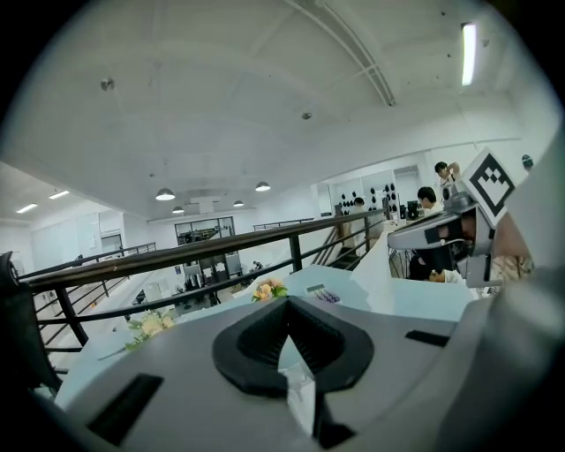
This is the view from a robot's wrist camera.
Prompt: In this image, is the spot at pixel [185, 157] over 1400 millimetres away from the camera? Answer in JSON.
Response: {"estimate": true}

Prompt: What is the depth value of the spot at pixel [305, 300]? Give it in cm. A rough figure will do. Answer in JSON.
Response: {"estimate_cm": 10}

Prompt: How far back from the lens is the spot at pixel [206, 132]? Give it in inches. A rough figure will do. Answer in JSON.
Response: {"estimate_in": 97}

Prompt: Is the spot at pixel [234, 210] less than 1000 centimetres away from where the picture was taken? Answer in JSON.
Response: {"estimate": true}

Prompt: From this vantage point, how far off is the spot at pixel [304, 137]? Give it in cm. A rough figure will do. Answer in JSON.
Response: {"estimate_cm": 344}

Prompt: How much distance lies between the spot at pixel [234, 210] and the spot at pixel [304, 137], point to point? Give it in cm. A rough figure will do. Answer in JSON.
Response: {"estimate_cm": 405}

